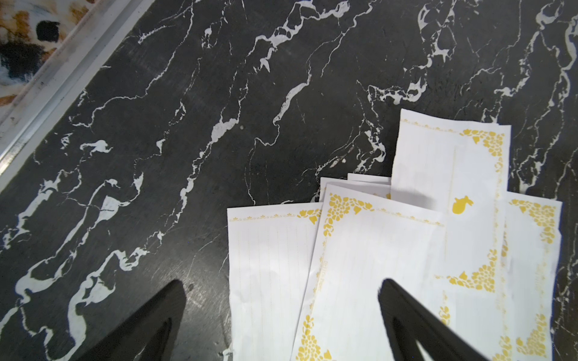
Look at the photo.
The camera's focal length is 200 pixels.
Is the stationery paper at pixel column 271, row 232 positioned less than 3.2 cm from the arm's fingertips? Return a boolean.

false

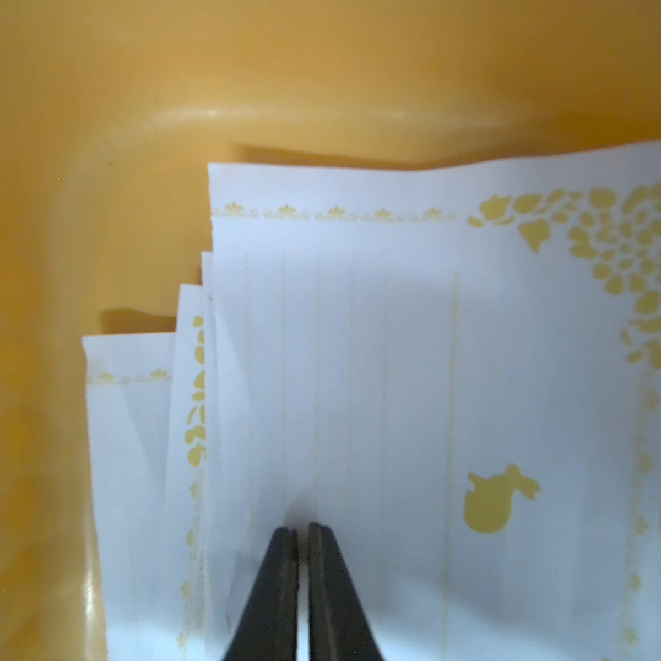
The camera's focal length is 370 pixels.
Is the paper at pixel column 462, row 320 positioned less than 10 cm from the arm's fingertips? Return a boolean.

true

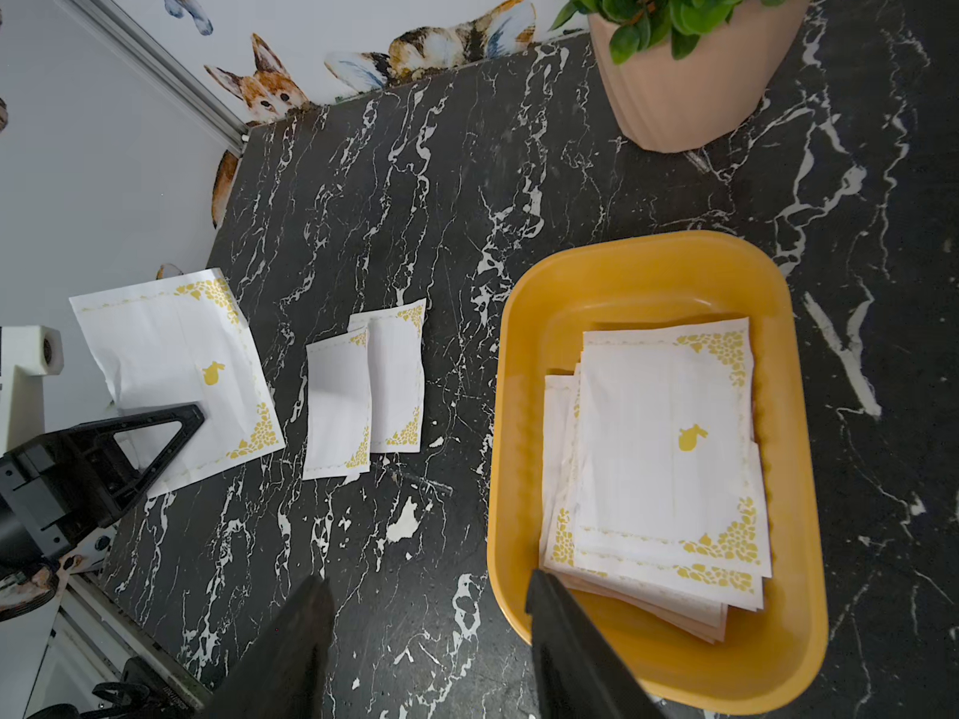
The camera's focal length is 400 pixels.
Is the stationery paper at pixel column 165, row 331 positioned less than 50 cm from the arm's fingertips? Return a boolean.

true

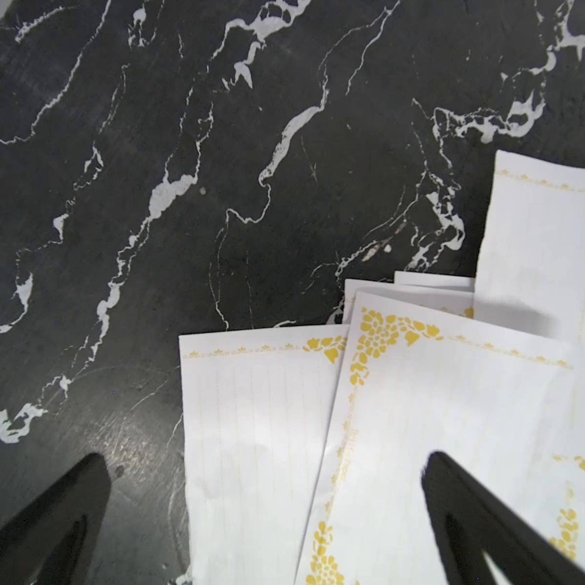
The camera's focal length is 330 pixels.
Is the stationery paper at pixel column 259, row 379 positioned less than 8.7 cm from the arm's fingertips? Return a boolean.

true

